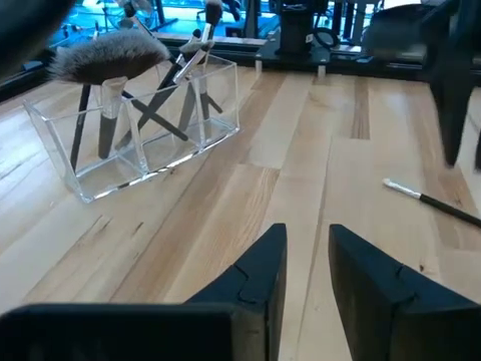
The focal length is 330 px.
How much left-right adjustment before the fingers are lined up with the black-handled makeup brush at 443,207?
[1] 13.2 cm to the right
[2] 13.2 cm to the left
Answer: 1
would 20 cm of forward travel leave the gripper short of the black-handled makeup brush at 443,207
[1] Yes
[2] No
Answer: 2
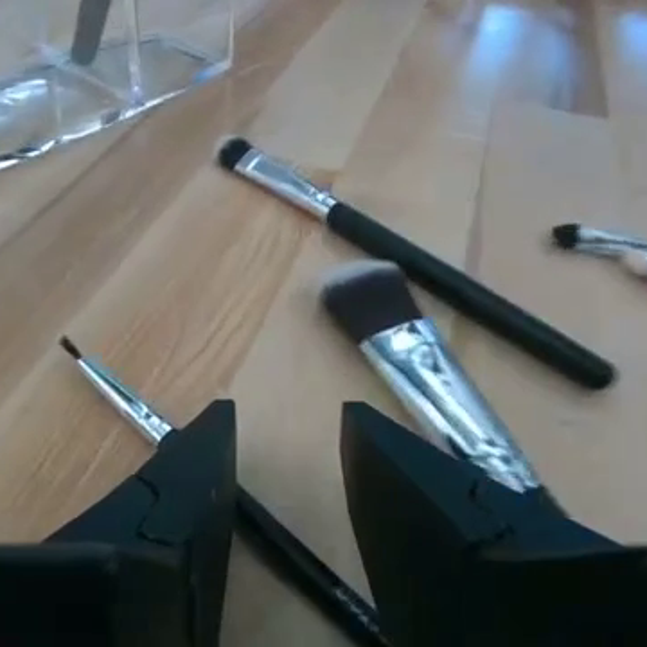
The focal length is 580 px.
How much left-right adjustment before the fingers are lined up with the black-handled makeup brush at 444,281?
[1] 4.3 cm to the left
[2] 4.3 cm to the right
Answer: 2
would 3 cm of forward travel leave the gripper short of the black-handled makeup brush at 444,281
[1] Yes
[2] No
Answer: 1
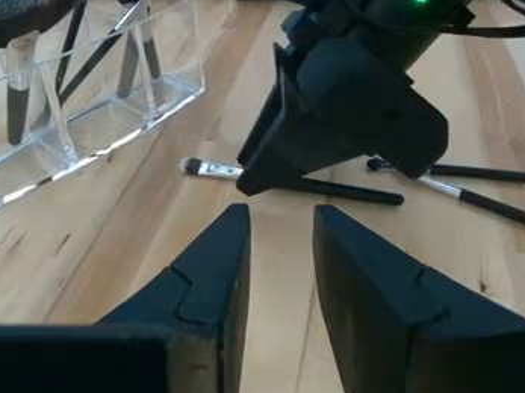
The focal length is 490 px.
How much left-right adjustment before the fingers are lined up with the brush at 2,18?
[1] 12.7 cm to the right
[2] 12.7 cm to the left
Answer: 2
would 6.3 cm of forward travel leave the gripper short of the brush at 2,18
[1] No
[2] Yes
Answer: 2
